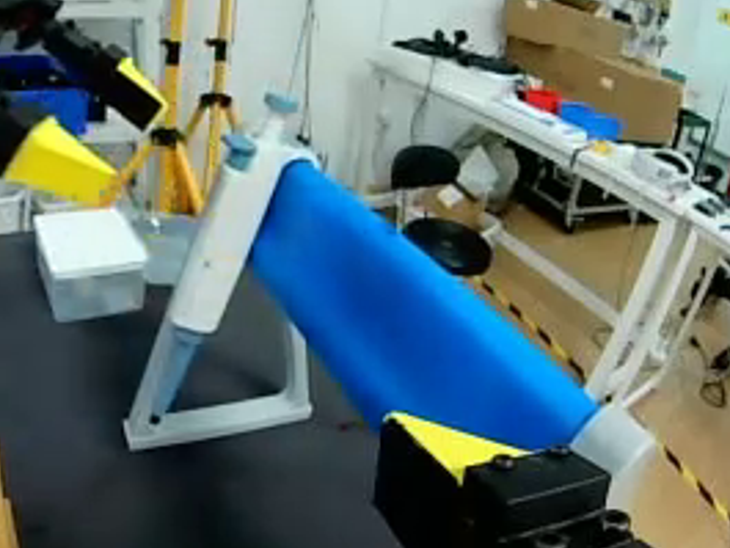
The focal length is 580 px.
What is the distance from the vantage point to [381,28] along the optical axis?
274.9 cm

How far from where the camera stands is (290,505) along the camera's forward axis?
43.0cm

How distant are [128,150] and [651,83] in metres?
2.782

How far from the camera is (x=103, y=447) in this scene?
0.426m

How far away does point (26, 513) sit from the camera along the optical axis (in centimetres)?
34.7

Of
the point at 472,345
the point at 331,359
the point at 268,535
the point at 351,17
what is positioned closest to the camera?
the point at 472,345

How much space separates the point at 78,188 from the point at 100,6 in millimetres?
1619

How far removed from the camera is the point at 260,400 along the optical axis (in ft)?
1.660

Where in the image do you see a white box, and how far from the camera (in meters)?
(92, 265), 0.535 meters

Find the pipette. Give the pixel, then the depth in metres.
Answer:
(205,265), 0.318 metres

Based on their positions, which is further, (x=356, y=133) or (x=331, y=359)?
(x=356, y=133)

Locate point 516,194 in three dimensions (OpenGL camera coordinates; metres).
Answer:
(0.946, 0.455, -3.467)

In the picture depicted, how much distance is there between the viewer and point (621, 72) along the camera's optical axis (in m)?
2.728

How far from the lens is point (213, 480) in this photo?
1.415 ft

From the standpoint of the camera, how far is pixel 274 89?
2.557m

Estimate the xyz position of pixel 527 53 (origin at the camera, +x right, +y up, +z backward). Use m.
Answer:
(1.019, 1.219, -3.157)

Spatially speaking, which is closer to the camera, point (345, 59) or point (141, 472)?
point (141, 472)

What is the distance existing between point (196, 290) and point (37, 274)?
39.3cm

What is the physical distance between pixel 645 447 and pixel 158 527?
1.133 ft
